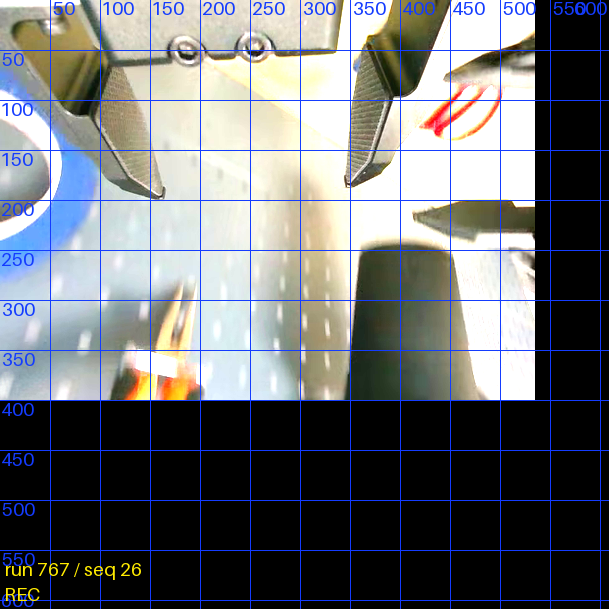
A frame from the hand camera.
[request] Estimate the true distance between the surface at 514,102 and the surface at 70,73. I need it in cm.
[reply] Close to 43.1 cm.
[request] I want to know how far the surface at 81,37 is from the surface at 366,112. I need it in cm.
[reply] Roughly 8.0 cm in a straight line.
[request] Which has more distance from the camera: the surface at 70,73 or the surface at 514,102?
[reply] The surface at 514,102, by depth.
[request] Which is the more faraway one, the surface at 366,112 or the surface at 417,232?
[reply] The surface at 417,232 is further away.
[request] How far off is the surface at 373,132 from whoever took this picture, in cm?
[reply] I'd estimate 9.4 cm.
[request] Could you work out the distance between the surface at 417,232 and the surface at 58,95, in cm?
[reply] ~42.6 cm
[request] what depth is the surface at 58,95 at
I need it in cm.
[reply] 7.5 cm or so.
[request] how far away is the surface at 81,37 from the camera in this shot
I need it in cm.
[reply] Close to 8.3 cm.
